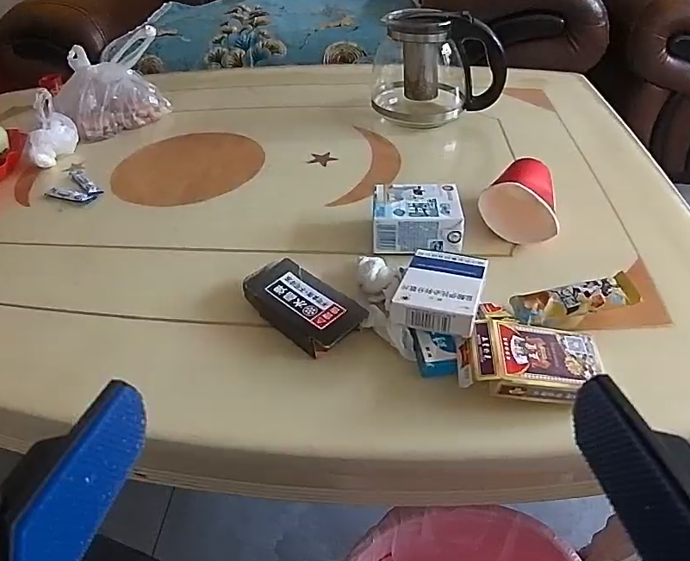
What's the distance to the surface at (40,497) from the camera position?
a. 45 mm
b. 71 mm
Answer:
b
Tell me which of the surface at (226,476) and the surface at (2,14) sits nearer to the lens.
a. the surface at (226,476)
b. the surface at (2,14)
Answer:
a
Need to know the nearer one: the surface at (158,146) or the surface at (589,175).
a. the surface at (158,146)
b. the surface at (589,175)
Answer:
b
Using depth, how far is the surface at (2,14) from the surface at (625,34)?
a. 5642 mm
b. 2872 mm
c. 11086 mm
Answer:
b
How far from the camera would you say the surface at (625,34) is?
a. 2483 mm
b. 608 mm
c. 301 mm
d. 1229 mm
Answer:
d
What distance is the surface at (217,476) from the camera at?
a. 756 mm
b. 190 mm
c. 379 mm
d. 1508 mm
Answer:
c
